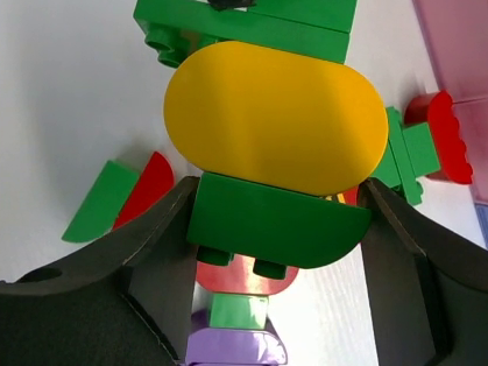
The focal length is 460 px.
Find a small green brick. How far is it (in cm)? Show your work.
Location: (232, 311)
Endpoints: (210, 310), (267, 313)
Size in the image = √((267 - 210)² + (313 - 310)²) = 57 px
True size ≈ 3.2 cm
Depth = focal length · true size / size in the image = 460 · 3.2 / 57 = 25.8 cm
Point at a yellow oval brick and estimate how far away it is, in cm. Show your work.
Location: (282, 119)
Endpoints: (165, 93), (386, 143)
Size in the image = √((386 - 165)² + (143 - 93)²) = 227 px
True size ≈ 6.2 cm
Depth = focal length · true size / size in the image = 460 · 6.2 / 227 = 12.6 cm
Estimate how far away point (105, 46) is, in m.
0.274
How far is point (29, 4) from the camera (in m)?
0.265
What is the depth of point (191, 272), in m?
0.124
